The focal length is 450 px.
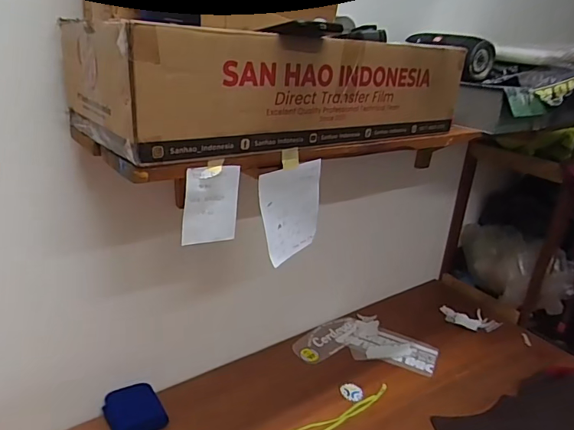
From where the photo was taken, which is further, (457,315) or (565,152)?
(457,315)

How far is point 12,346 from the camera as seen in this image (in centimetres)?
90.0

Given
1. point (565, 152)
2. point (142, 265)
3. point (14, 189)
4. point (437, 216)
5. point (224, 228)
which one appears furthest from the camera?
point (437, 216)

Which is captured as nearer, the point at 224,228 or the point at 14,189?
the point at 224,228

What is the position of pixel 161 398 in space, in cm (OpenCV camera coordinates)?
(-28.8, 42.2, 102.9)

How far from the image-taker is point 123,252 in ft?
3.244

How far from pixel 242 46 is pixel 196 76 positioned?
0.236 feet

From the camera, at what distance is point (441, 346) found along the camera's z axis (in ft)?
4.232

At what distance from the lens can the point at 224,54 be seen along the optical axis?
0.530m

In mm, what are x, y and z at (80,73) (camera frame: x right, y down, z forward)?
(-283, -195, 613)

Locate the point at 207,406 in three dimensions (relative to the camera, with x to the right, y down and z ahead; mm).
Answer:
(-181, 438, 1019)

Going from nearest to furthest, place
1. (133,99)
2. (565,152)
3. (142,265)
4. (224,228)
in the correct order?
1. (133,99)
2. (224,228)
3. (142,265)
4. (565,152)

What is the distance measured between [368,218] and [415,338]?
16.15 inches

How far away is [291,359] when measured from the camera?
45.10 inches

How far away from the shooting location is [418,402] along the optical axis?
3.660ft

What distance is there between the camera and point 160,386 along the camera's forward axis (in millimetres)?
1050

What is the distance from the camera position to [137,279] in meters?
1.015

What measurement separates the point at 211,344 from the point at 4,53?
739 mm

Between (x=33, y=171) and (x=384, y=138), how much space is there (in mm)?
665

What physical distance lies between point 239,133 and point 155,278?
576 millimetres

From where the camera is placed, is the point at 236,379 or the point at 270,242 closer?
the point at 270,242

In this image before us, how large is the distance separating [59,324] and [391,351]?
33.75 inches

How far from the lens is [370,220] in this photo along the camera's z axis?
150.5cm
